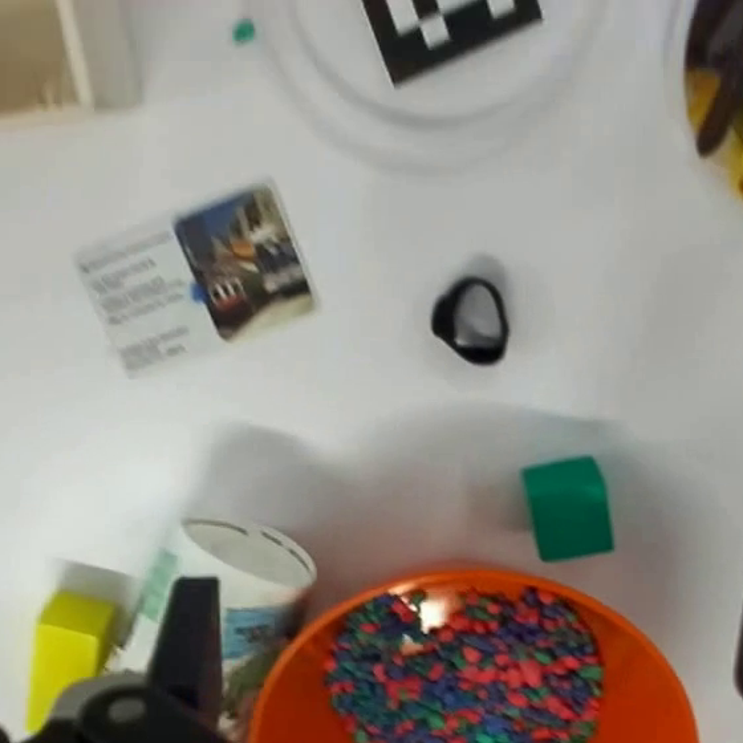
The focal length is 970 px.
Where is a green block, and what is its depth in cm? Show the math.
Position in the image: (564, 483)
Opposite edges: (532, 517), (607, 501)
Size in the image = √((607 - 532)² + (517 - 501)²) = 77 px
Real size ≈ 3.0 cm
Depth = focal length × real size / size in the image = 970 × 3.0 / 77 = 37.8 cm
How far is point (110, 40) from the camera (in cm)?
33.1
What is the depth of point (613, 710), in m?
0.441
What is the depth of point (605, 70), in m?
0.342
